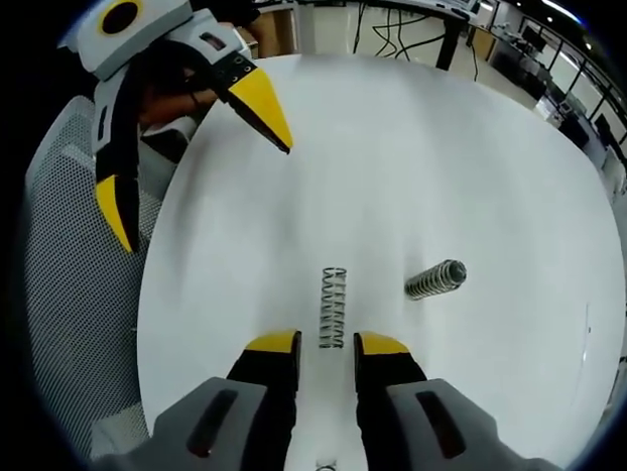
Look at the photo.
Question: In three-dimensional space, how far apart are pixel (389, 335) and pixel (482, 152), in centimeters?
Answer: 22.8 centimeters.

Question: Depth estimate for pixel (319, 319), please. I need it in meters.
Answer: 0.135 meters.

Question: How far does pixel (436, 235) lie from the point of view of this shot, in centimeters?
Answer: 14.9 centimeters.

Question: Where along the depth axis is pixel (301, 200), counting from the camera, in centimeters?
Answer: 16.9 centimeters.

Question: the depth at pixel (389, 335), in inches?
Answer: 5.0 inches.

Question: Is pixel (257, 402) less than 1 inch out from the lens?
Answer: No.

